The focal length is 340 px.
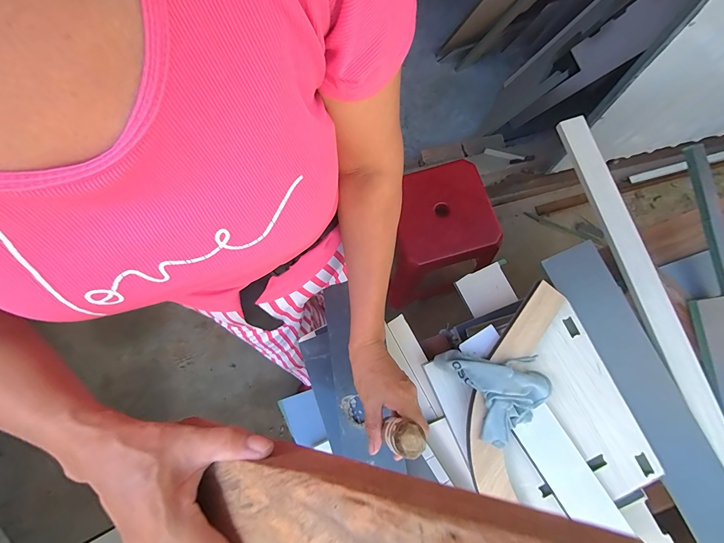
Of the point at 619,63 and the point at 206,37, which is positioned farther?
the point at 619,63

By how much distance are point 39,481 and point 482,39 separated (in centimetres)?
253.4

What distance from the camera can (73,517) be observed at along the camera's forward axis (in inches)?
46.50

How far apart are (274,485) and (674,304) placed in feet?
2.579

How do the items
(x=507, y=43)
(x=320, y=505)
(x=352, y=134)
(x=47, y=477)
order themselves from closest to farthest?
1. (x=320, y=505)
2. (x=352, y=134)
3. (x=47, y=477)
4. (x=507, y=43)

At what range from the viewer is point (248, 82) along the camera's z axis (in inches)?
6.45

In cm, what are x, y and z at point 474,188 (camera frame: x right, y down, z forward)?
(29.3, -21.5, 88.5)

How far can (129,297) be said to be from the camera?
21.7 centimetres

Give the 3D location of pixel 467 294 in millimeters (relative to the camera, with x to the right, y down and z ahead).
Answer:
(210, 45, 675)

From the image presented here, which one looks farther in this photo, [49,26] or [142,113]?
[142,113]

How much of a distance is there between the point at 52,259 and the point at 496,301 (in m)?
0.643

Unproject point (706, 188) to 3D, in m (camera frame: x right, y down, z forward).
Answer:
(0.650, -0.157, 0.643)

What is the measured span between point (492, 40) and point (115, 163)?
1882 millimetres

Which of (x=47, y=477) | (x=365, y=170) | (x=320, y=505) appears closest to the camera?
(x=320, y=505)

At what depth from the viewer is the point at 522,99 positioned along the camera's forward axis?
1.476 meters

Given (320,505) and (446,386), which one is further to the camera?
(446,386)

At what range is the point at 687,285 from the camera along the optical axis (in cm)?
67.7

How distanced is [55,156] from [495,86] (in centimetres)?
183.3

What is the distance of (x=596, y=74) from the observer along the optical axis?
125.9cm

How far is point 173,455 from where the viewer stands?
0.691ft

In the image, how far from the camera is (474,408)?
1.730 feet

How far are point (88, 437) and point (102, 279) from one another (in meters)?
0.107

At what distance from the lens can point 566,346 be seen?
590 mm
